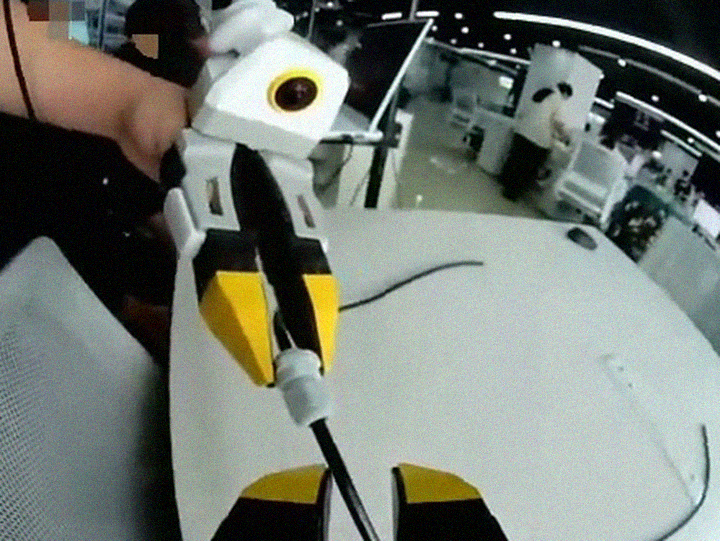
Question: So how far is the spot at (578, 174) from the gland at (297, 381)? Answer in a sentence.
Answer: Measured in 3D, the distance from the spot at (578, 174) to the gland at (297, 381) is 2.893 m.

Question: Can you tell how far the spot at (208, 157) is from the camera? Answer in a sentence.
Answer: The distance between the lens and the spot at (208, 157) is 0.149 m.

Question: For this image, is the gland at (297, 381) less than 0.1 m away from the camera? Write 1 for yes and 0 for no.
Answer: 0

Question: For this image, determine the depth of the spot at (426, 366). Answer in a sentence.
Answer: Measured from the camera, the spot at (426, 366) is 0.367 m away.

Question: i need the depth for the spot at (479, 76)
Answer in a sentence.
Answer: The spot at (479, 76) appears at a camera distance of 4.458 m.

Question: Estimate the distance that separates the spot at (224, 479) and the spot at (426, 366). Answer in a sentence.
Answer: The straight-line distance between the spot at (224, 479) and the spot at (426, 366) is 0.240 m.

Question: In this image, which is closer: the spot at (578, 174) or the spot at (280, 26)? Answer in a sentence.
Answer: Checking the spot at (578, 174) against the spot at (280, 26), the one with less depth is the spot at (280, 26).

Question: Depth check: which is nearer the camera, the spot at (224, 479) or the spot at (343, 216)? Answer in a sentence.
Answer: Comparing how far the spot at (224, 479) and the spot at (343, 216) are from the camera, the nearer is the spot at (224, 479).

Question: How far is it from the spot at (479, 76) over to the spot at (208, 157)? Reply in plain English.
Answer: Straight-line distance, the spot at (479, 76) to the spot at (208, 157): 5.545 m.

